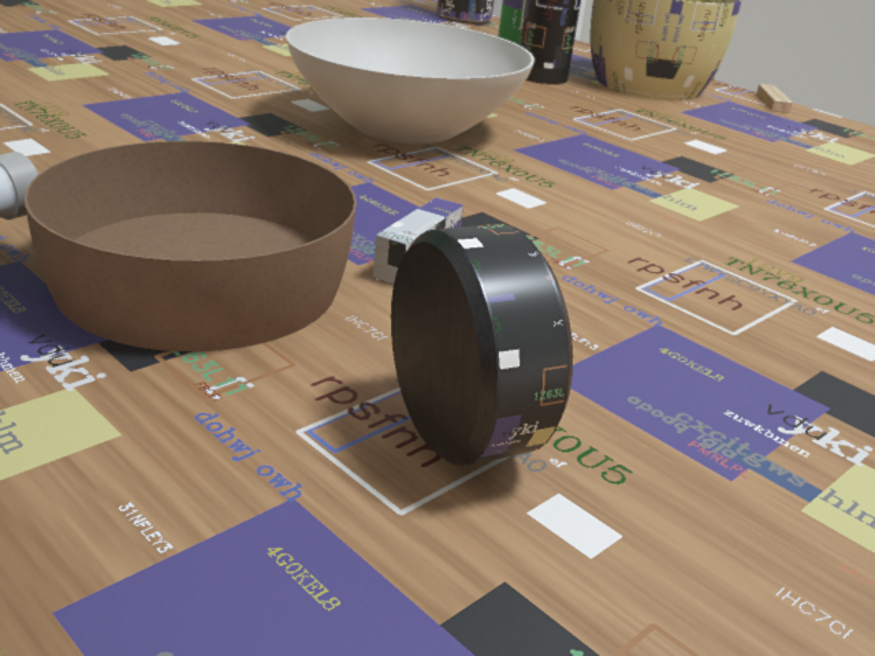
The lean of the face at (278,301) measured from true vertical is 9°.
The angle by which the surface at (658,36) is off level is 86°.
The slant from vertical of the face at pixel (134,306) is 9°.
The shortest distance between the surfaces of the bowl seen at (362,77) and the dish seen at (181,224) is 5.3 inches.
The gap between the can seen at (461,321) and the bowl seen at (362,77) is 10.3 inches.
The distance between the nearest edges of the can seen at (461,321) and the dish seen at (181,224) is 2.0 inches.
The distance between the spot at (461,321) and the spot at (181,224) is 9.3 inches.
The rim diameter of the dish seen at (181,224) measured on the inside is 5.7 inches.
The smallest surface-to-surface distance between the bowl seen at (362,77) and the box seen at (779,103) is 11.3 inches.
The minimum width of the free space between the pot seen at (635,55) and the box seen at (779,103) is 2.0 inches.
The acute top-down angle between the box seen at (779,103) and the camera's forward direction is 0°.
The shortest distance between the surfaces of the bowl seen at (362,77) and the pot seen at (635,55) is 6.2 inches.
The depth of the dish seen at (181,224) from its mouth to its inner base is 1.5 inches.
